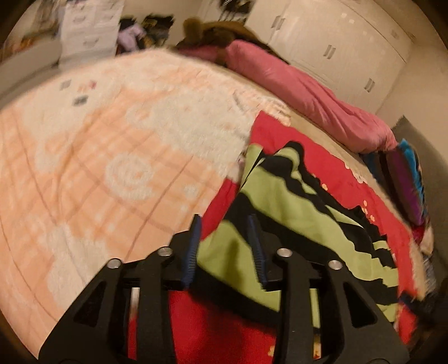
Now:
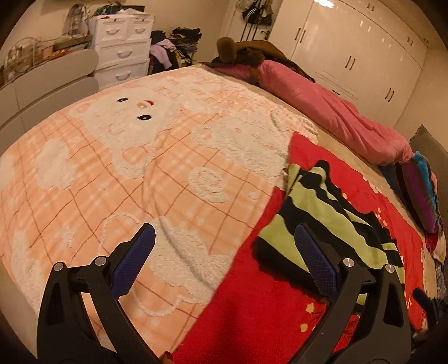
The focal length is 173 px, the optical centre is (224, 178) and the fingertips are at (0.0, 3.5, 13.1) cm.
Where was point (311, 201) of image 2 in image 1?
[277, 196]
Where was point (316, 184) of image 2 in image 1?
[286, 172]
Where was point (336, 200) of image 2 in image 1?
[316, 194]
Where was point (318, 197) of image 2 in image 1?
[290, 191]
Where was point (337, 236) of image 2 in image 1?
[320, 245]
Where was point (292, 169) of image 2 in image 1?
[250, 151]
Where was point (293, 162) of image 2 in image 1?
[253, 142]
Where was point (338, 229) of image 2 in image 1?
[321, 236]
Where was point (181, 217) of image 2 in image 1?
[87, 223]
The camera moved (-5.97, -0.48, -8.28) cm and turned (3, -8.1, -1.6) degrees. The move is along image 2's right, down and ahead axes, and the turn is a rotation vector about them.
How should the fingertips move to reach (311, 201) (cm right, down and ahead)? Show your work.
Match in image 1: (277, 196)
Lens distortion: too large to triangulate
Depth by eye ≈ 24.1 cm
Right of the camera ≈ 13.5 cm
Down from the camera ≈ 3.5 cm
From the fingertips = (right, down, depth) - fingertips = (13.5, 3.5, 24.1) - (0.0, 3.5, 13.1) = (13.5, 0.0, 11.0) cm
Between the fingers? no
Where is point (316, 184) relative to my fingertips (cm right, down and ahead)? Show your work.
Match in image 1: (286, 172)
Lens distortion: too large to triangulate
Depth by eye ≈ 26.5 cm
Right of the camera ≈ 15.9 cm
Down from the camera ≈ 0.9 cm
From the fingertips = (right, down, depth) - fingertips = (15.9, 0.9, 26.5) - (0.0, 3.5, 13.1) = (15.9, -2.6, 13.4) cm
Between the fingers? no
